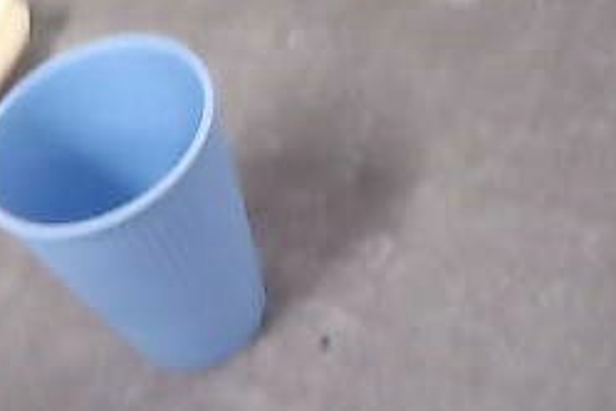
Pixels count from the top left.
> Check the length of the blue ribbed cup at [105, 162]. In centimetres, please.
11.4 centimetres
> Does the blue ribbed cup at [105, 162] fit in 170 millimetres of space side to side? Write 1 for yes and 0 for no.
1
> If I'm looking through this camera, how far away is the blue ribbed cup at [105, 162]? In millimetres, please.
408 millimetres
